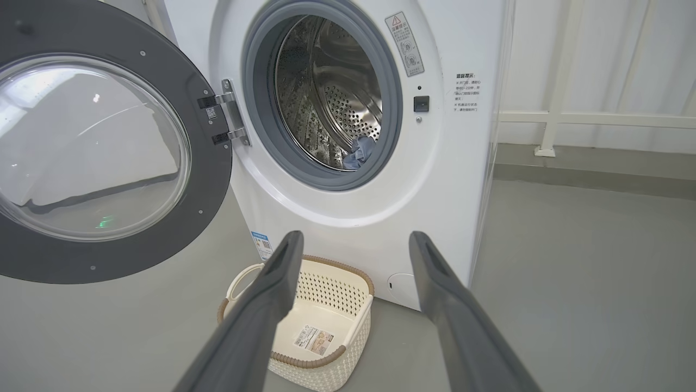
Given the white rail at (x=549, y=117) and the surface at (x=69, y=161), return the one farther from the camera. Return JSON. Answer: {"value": "white rail at (x=549, y=117)"}
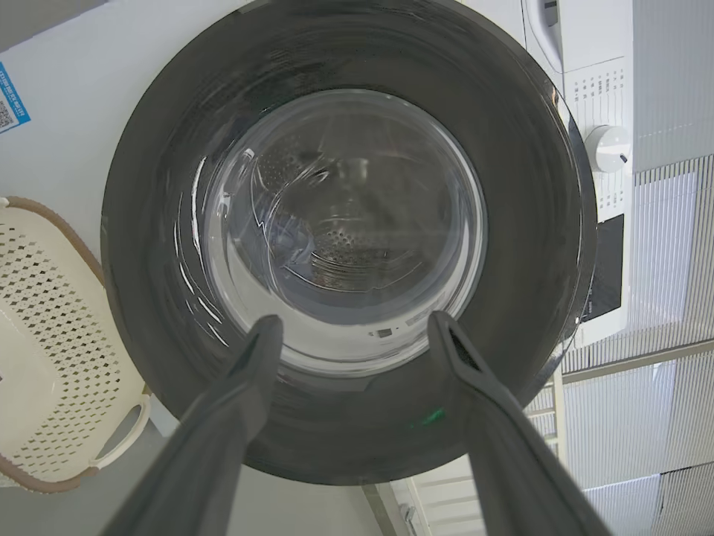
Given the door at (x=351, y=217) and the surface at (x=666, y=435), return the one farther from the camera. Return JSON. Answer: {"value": "surface at (x=666, y=435)"}
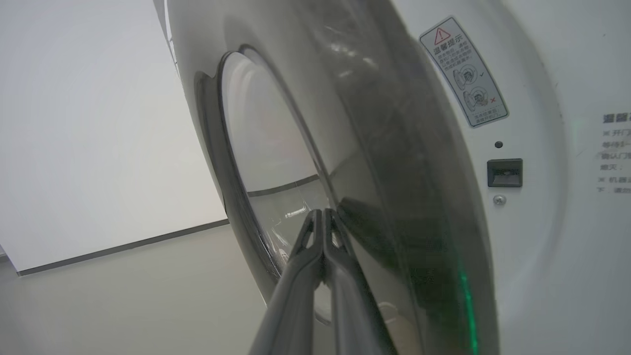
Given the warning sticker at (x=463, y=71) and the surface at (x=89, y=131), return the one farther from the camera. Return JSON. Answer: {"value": "surface at (x=89, y=131)"}
